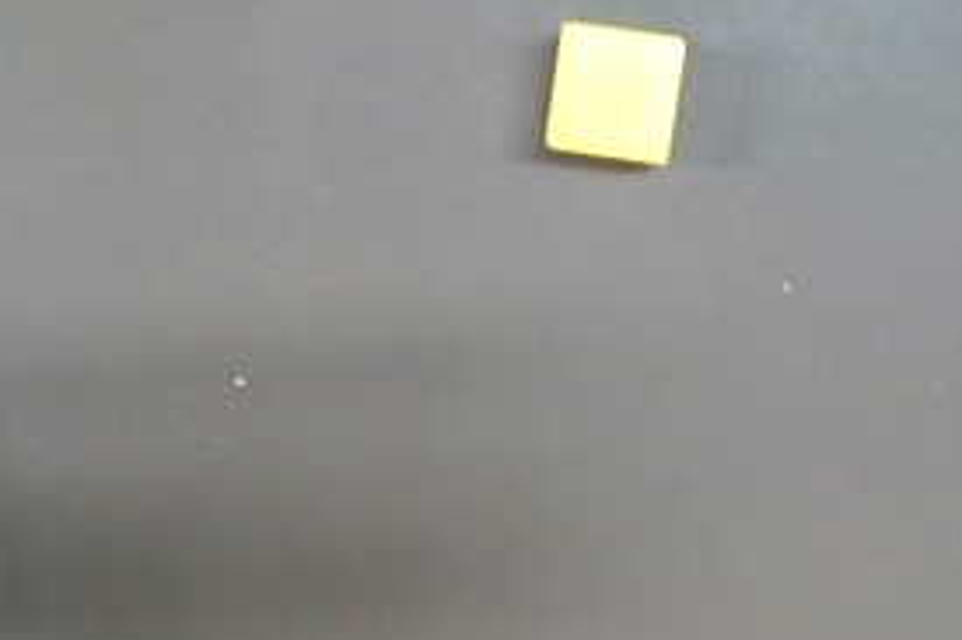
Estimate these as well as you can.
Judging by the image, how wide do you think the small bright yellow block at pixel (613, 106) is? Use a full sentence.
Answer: The real-world width of the small bright yellow block at pixel (613, 106) is close to 4.9 cm.
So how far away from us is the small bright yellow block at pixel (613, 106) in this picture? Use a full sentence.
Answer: The z-distance from the camera to the small bright yellow block at pixel (613, 106) is 53.3 cm.
